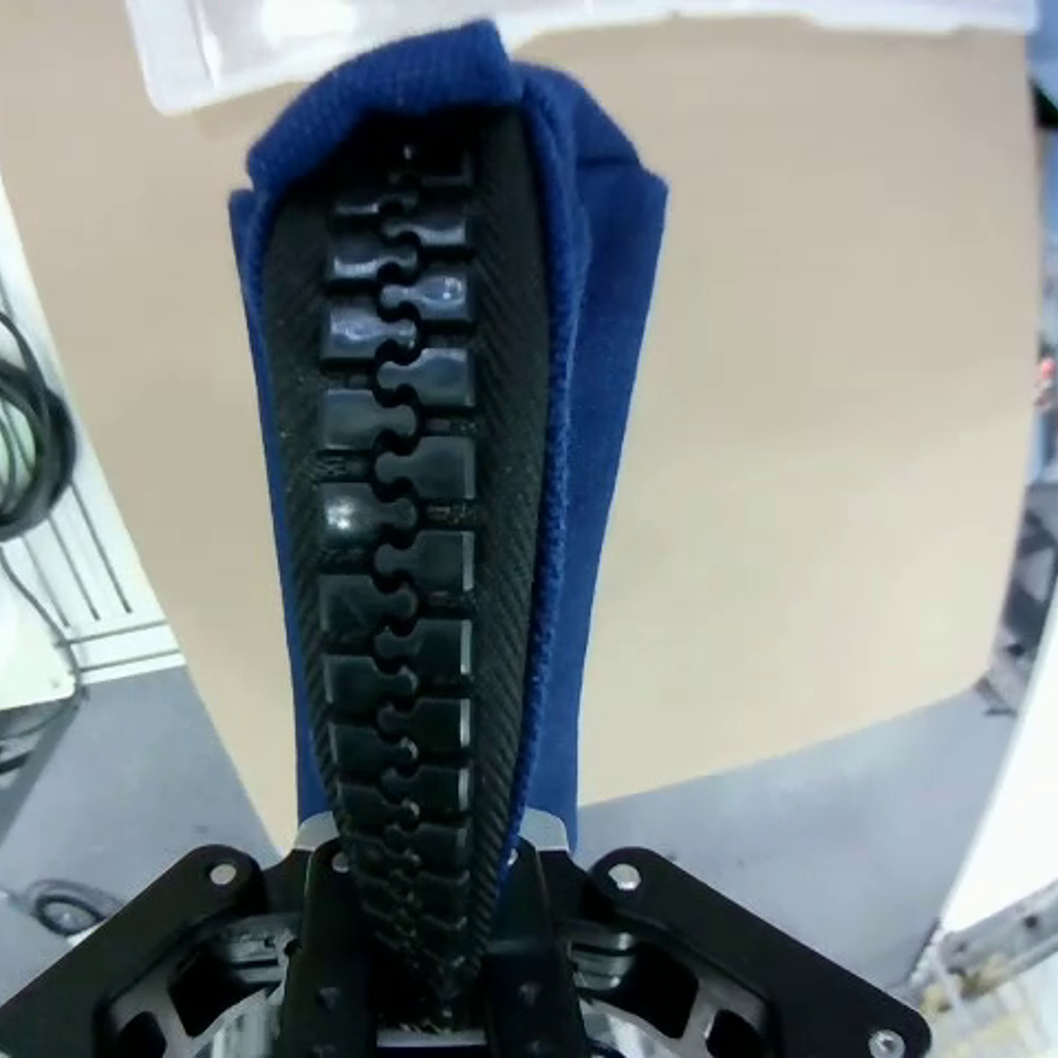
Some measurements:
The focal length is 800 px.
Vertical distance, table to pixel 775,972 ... 0.36 meters.
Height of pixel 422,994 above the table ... 0.35 meters.
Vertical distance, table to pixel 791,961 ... 0.36 meters.
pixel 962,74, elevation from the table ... 0.00 meters.
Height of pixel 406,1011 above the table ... 0.35 meters.
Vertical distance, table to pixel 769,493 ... 0.00 meters.
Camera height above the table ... 0.40 meters.
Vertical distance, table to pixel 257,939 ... 0.34 meters.
